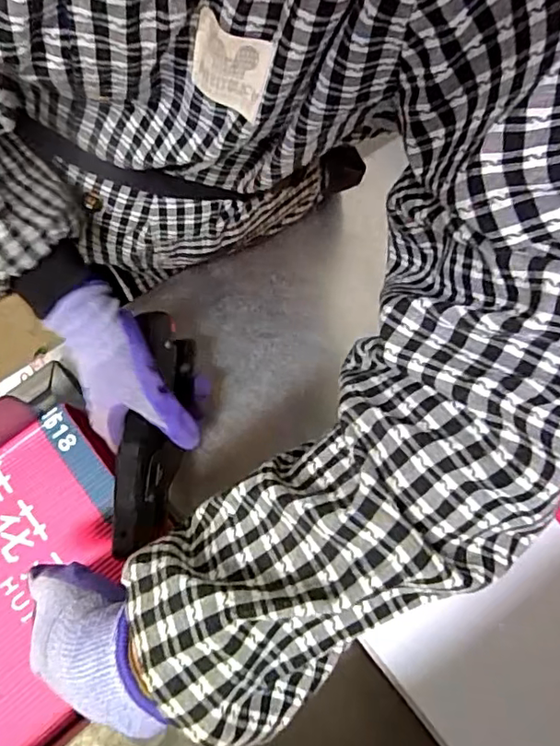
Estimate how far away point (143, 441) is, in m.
0.40
